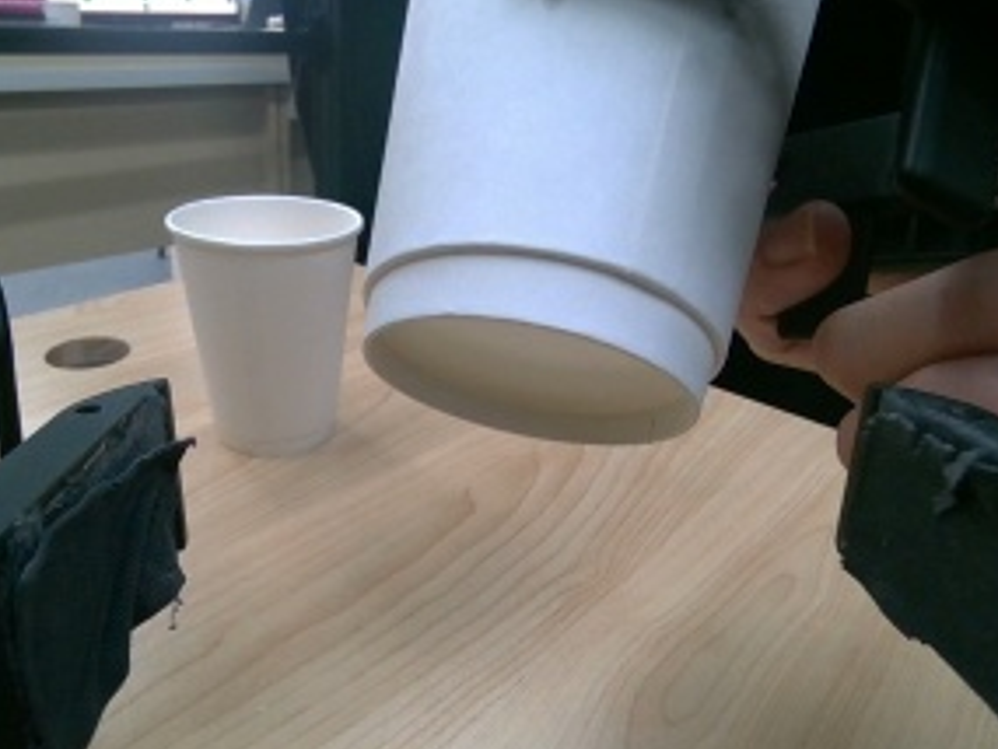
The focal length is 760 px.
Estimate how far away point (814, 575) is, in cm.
31.0
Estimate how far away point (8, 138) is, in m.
1.465
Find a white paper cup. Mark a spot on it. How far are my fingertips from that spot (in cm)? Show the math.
Where the fingertips would meet: pixel (498, 456), depth ~ 11.4 cm
White paper cup: pixel (260, 246), depth ~ 31.1 cm
Ahead = object depth - fingertip depth = 31.1 - 11.4 = 19.7 cm
Right of the fingertips ~ -8.0 cm
Down from the fingertips ~ -7.3 cm
Total distance = sqrt(ahead**2 + right**2 + down**2) = sqrt(19.7**2 + (-8.0)**2 + (-7.3)**2) = 22.5 cm
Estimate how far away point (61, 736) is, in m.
0.070
